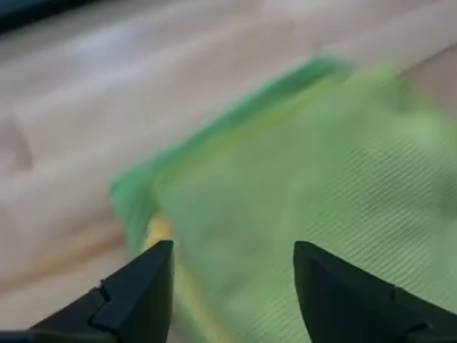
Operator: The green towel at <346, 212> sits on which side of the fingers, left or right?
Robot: right
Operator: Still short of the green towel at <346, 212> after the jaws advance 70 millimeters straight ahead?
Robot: no
